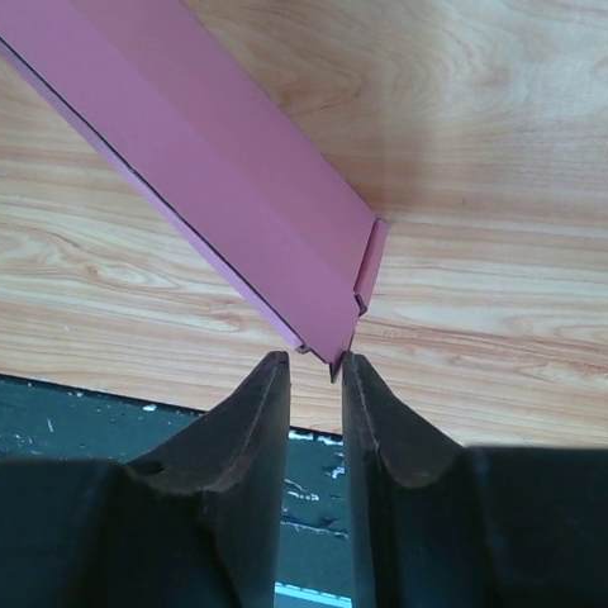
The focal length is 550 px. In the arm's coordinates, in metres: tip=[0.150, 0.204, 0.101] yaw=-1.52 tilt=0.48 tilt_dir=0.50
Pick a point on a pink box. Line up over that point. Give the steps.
Pink box: at (124, 62)
Spot straight below the gripper: (351, 251)
Error right in the image ~ -0.047 m
Error up in the image ~ 0.076 m
Image right, in the arm's axes = (cos(yaw), sin(yaw)) = (cos(-1.52), sin(-1.52)) = (0.051, -0.999)
Image up, in the arm's axes = (-sin(yaw), cos(yaw)) = (0.999, 0.051)
Move = error right * image right + error up * image up = -0.047 * (0.051, -0.999) + 0.076 * (0.999, 0.051) = (0.074, 0.051) m
Target = tip + move = (0.150, 0.204) + (0.074, 0.051) = (0.224, 0.255) m
Length of the move = sqrt(0.074**2 + 0.051**2) = 0.090 m
Lined up to begin with (within 0.02 m)? 0.090 >= 0.02, so no
